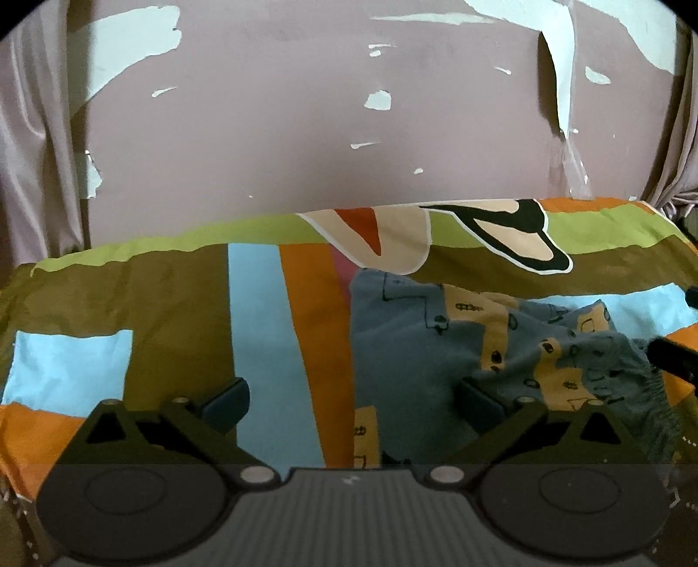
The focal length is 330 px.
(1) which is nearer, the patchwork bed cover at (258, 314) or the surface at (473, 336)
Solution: Should be the surface at (473, 336).
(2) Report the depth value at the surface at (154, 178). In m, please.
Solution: Estimated at 0.288 m.
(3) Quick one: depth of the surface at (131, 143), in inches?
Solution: 10.0 in from the camera.
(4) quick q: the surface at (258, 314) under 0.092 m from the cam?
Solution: No.
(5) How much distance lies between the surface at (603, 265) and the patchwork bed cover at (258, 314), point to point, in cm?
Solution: 35.5 cm or so.
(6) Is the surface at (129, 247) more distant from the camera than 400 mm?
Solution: No.
